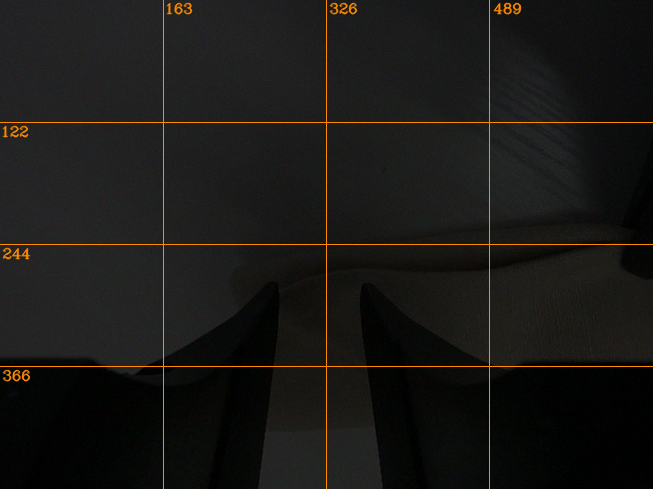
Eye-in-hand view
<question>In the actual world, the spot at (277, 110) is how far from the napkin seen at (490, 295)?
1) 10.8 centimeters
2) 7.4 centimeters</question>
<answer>1)</answer>
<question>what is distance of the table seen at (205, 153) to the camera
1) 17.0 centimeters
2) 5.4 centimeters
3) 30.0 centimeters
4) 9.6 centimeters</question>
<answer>1)</answer>
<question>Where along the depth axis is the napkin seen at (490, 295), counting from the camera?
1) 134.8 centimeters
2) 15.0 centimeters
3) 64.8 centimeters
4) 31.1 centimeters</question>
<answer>2)</answer>
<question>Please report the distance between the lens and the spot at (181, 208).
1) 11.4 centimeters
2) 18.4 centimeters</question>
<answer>2)</answer>
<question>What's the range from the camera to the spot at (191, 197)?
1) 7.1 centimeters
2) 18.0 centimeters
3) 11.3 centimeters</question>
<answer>2)</answer>
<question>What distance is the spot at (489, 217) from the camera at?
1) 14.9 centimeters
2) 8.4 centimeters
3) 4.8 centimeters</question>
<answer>1)</answer>
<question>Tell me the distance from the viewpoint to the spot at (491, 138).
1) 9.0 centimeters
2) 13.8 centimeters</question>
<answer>2)</answer>
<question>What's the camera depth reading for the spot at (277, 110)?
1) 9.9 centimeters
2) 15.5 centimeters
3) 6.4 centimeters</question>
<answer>2)</answer>
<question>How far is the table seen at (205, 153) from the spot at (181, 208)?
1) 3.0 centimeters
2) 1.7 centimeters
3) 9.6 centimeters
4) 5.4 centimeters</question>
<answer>1)</answer>
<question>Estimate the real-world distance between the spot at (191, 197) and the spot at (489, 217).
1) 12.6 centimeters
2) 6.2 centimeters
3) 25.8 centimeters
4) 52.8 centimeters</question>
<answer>1)</answer>
